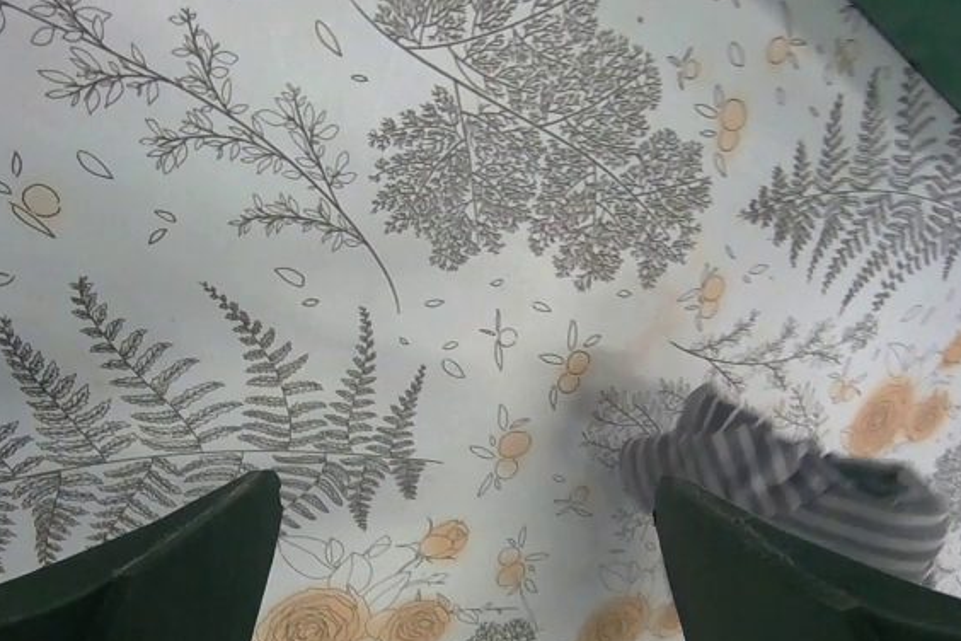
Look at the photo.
<question>By how much, and which way, is the cloth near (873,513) off to the side of the gripper?</question>
<answer>Best guess: 10.6 centimetres to the right.</answer>
<question>How far forward until the jaws are level with the cloth?</question>
<answer>0.8 centimetres forward.</answer>
